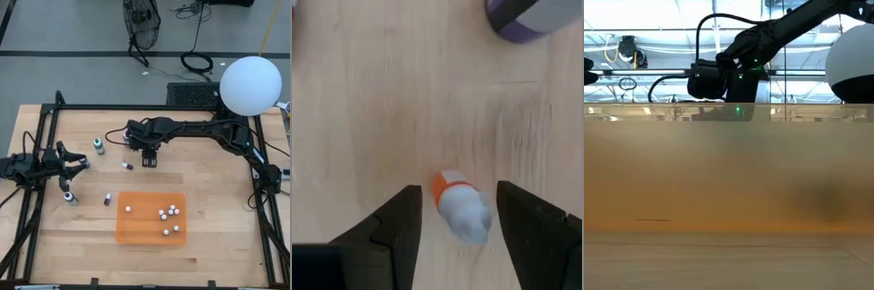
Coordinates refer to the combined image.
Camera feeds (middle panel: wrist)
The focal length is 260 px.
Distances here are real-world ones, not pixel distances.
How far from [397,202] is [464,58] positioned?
66 mm

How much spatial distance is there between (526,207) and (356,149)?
7.1 cm

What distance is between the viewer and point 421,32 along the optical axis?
0.106m

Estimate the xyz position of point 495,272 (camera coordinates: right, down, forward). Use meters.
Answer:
(0.029, 0.064, 0.128)

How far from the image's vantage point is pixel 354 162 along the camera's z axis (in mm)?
111

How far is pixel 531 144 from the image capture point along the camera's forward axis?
120 mm

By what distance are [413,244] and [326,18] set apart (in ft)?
0.297

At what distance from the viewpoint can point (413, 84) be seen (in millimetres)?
109

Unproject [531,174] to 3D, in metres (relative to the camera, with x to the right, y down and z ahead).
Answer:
(0.045, 0.014, 0.122)

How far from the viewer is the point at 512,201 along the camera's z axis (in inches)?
3.50

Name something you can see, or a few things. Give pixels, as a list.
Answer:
- orange band (440,186)

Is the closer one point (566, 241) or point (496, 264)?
point (566, 241)

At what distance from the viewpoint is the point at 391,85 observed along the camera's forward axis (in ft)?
0.354

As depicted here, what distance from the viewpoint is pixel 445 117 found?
0.113 m

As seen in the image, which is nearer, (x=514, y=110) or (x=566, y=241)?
(x=566, y=241)

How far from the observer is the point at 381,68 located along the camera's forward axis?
0.106 m

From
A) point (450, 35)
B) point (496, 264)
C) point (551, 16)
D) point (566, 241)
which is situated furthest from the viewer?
point (496, 264)

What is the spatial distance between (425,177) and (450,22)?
0.067 meters
